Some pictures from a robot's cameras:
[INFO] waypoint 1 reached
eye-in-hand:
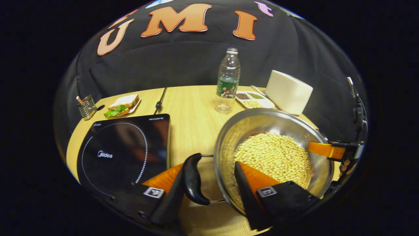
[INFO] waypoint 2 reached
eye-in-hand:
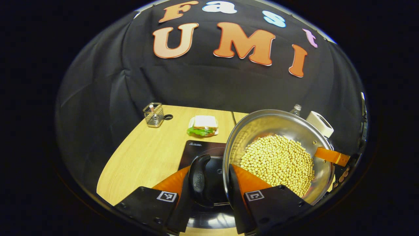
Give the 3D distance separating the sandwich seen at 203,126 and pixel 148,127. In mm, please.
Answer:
291 millimetres
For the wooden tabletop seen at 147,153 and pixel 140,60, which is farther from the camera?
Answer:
Pixel 140,60
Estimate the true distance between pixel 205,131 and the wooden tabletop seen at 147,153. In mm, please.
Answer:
272 millimetres
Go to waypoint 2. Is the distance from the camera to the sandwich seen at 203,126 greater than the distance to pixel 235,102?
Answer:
No
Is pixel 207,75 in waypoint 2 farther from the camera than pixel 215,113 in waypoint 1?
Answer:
Yes
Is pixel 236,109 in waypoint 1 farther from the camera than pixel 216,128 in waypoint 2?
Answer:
No
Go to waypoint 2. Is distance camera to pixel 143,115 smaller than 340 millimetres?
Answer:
No
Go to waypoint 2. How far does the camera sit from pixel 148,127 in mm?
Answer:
476 millimetres
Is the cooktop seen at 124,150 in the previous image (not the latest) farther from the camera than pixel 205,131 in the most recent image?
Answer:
No
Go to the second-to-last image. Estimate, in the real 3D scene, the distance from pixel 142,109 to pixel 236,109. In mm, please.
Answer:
349 millimetres
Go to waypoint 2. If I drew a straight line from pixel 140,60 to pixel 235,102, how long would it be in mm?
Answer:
762 millimetres
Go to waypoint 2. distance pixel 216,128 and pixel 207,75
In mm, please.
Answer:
364 millimetres
